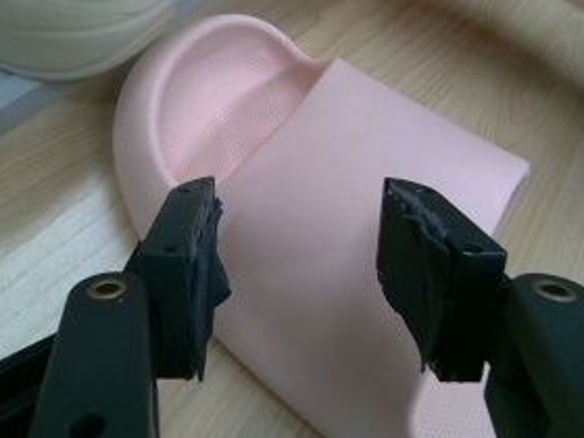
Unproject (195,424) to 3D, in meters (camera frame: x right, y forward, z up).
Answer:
(-0.033, 0.151, -0.069)

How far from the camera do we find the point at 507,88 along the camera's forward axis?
0.309 metres

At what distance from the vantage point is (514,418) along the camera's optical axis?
72 millimetres

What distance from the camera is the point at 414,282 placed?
89mm

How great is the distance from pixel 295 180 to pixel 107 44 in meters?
0.082

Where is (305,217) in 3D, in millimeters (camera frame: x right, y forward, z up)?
(4, 137, 0)

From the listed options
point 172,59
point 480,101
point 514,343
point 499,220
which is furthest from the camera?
point 480,101

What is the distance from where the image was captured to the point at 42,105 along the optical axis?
0.550 feet

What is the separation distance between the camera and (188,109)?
166 mm

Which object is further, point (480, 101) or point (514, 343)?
point (480, 101)

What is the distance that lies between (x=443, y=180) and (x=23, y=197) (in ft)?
0.464

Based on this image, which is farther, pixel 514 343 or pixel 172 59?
pixel 172 59

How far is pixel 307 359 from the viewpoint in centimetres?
13.9

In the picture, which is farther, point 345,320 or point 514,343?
point 345,320

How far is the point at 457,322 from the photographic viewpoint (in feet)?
0.257

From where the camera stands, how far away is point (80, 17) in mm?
139

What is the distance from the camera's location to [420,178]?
139 millimetres

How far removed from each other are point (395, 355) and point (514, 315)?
6.0cm

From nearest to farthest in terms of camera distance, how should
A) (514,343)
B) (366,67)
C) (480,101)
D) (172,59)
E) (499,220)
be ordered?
(514,343)
(499,220)
(172,59)
(366,67)
(480,101)

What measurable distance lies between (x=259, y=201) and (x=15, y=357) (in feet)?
0.279

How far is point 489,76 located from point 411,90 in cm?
7.4

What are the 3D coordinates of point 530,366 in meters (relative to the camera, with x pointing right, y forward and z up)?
(0.032, 0.064, -0.020)

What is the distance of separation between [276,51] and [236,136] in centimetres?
4.0
